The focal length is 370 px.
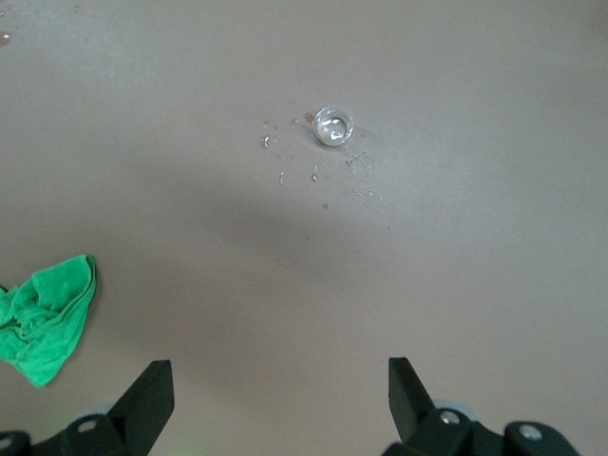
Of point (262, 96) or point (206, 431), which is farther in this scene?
point (206, 431)

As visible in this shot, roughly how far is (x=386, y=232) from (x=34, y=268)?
581 mm

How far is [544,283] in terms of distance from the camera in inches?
21.23

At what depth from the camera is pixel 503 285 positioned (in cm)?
54.5

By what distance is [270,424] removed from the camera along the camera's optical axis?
0.610m

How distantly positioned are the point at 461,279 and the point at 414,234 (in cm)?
9.9

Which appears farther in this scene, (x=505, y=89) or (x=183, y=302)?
(x=183, y=302)

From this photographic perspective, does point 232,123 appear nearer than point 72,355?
Yes

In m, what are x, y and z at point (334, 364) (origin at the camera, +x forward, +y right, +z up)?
(0.586, 0.046, -0.215)

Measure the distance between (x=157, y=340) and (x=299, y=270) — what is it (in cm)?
26.9

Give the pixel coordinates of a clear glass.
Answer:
(333, 125)

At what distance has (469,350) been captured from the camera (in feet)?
1.846

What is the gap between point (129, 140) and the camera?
0.568 metres

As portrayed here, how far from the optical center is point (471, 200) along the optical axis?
0.534 metres

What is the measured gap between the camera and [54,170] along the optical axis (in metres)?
0.586

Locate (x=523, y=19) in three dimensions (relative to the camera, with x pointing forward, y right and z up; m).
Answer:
(0.496, 0.296, 0.286)

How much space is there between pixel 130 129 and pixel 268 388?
0.466m

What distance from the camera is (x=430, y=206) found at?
21.26 inches
